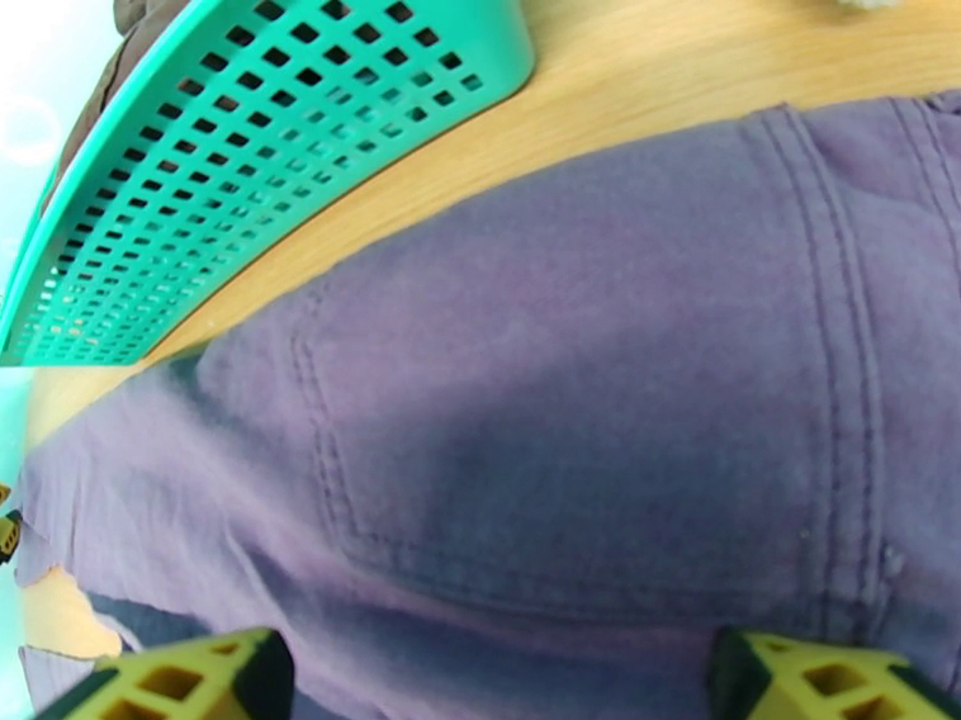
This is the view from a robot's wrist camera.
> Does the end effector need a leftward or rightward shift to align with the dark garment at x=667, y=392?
Right, judging by the image.
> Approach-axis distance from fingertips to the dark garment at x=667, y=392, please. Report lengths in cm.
About 4.6 centimeters.
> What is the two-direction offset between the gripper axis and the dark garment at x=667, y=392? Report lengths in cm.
Move the gripper 3.5 centimeters to the right and 3.3 centimeters up.
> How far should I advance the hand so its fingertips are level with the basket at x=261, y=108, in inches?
3.5 inches more.
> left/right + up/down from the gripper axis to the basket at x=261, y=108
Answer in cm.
The in-plane displacement from the gripper axis to the basket at x=261, y=108 amounts to 7.1 centimeters to the left and 10.2 centimeters up.
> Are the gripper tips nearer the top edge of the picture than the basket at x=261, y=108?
No.
